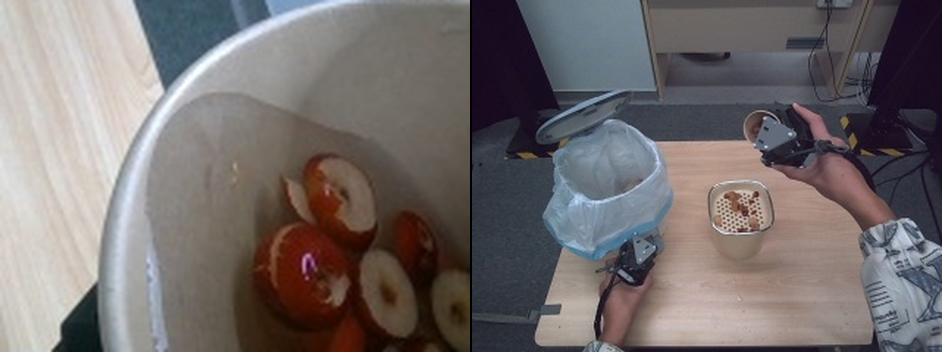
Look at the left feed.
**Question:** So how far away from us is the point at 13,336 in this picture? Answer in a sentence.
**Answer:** The point at 13,336 has a depth from the camera of 36.9cm.

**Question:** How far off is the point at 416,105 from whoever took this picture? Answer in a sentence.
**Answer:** Measured from the camera, the point at 416,105 is 10.7cm away.

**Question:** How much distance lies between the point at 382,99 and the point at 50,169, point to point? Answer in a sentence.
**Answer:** Measured in 3D, the distance from the point at 382,99 to the point at 50,169 is 35.2cm.

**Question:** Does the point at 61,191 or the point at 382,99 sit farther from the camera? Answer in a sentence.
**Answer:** Between the point at 382,99 and the point at 61,191, the one that lies farther from the camera is the point at 61,191.

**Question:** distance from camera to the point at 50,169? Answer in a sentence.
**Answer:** From the lens, the point at 50,169 is about 42.8cm away.

